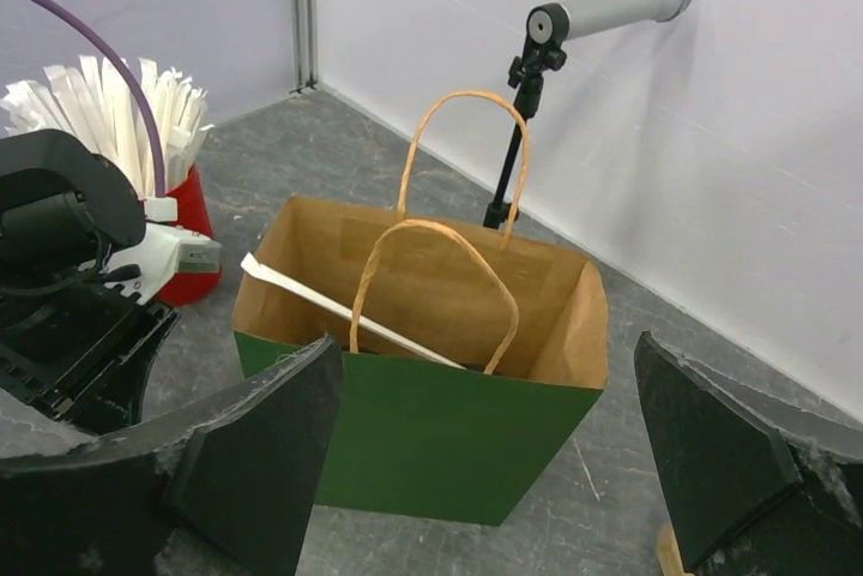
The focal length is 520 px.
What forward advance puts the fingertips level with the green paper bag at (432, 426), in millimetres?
64 millimetres
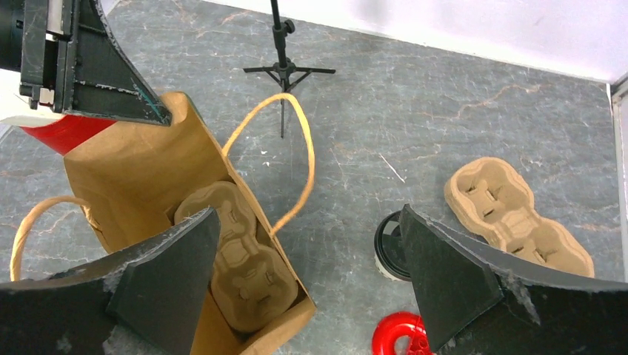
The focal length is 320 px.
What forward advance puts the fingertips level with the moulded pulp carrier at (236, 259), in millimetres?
109 millimetres
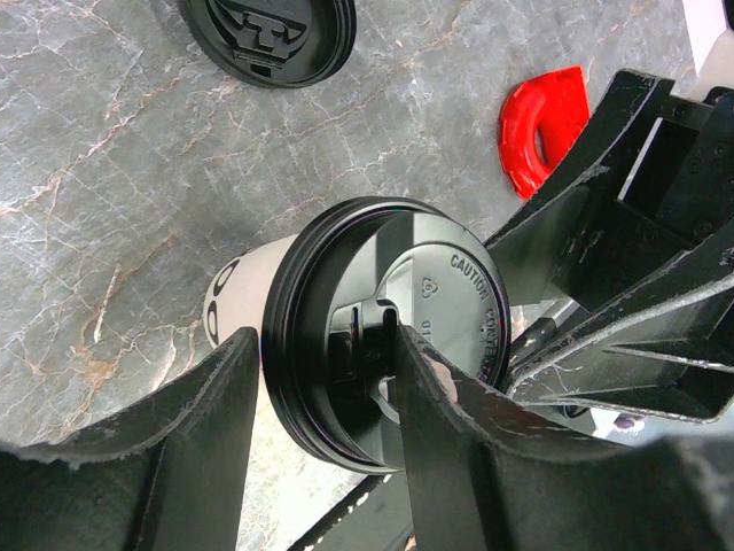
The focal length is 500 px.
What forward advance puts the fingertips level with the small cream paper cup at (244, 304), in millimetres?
22 millimetres
